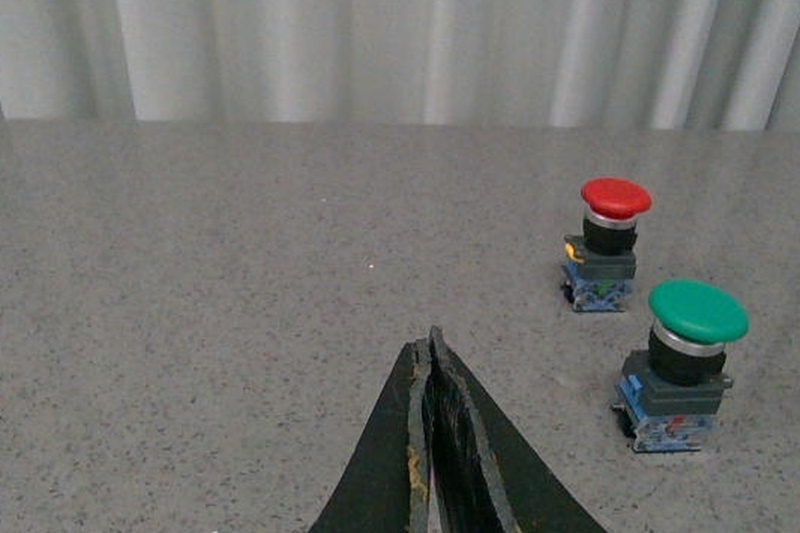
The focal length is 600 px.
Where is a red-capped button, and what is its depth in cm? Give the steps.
Position in the image: (613, 197)
Edge pixels: (582, 187), (648, 209)
Span in the image = √((648 − 582)² + (209 − 187)²) = 70 px
Real span ≈ 3.7 cm
Depth = focal length × real span / span in the image = 600 × 3.7 / 70 = 31.7 cm
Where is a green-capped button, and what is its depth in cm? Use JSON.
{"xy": [689, 308], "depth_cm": 24.6}
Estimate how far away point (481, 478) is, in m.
0.07
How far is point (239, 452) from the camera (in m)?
0.27
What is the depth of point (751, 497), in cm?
25.3
